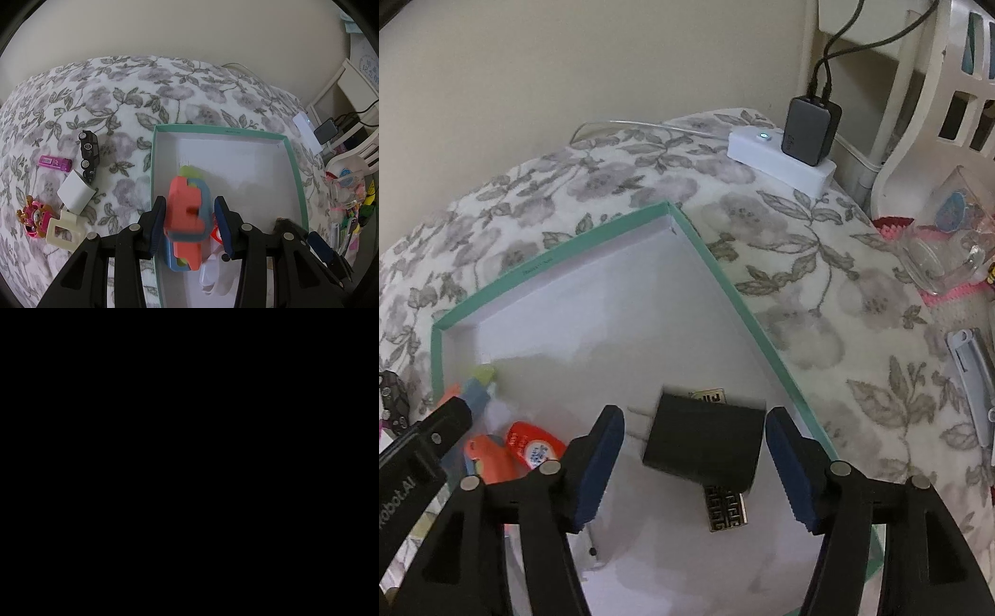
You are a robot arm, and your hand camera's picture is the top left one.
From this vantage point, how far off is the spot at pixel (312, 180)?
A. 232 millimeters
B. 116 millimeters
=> A
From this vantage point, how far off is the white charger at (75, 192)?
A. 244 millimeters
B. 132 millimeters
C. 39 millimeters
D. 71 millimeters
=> B
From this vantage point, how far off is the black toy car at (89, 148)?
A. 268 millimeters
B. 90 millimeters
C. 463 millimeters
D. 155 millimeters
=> D
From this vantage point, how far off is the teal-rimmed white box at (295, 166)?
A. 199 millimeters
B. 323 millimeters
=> A
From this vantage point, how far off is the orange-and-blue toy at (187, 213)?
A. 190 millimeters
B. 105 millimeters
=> B
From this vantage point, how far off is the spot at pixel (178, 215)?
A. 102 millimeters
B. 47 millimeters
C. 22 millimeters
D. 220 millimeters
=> A
